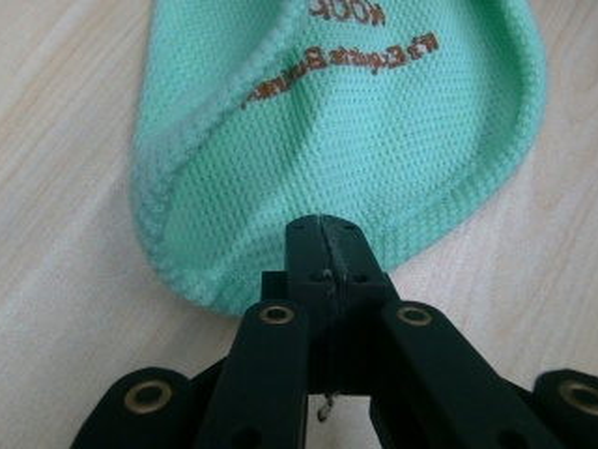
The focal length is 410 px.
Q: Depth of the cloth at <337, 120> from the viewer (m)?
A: 0.123
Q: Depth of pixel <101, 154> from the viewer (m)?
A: 0.114
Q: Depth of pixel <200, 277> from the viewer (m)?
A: 0.097
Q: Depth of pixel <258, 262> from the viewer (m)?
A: 0.096
